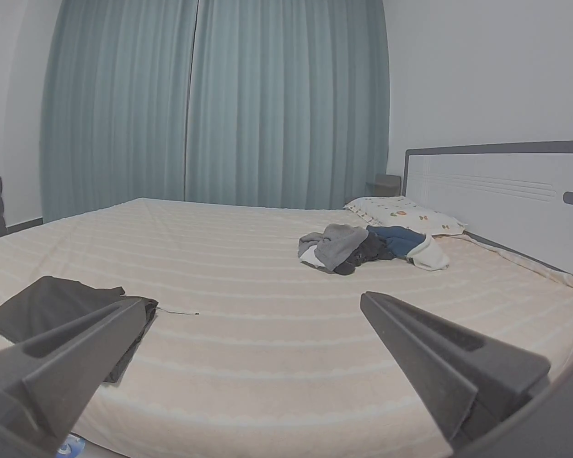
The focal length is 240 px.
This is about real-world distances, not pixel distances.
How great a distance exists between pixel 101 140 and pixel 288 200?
174.3 cm

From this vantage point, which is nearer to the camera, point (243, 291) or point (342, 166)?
point (243, 291)

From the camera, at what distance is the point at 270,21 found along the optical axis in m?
1.485

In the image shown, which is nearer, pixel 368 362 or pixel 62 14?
pixel 368 362

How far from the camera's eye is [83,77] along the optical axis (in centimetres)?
137.2

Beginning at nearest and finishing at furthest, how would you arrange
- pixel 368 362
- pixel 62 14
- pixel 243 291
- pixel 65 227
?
1. pixel 368 362
2. pixel 243 291
3. pixel 65 227
4. pixel 62 14

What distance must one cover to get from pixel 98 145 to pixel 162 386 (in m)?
2.181

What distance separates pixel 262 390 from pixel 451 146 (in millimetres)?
1509

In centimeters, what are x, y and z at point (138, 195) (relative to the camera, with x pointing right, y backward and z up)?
(-125.8, -176.1, 25.2)

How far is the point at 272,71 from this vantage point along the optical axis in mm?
1617

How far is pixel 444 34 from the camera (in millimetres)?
1034

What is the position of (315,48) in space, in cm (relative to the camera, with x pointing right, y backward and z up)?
(29.5, -160.0, 144.9)

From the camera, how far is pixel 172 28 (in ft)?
4.546

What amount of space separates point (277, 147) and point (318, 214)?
0.667m

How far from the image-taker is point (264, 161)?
71.63 inches

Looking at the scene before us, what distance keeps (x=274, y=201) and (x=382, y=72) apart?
147.2cm

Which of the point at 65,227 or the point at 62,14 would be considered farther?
the point at 62,14

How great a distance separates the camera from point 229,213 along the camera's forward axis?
4.498 feet

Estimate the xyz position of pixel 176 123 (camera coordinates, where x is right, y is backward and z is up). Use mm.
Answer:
(-876, -1642, 835)

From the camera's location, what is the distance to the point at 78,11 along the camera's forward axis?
112.5cm

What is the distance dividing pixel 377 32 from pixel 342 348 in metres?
2.373

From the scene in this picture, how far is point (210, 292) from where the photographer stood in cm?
54.8

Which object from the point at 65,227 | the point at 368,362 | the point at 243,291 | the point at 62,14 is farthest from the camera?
the point at 62,14
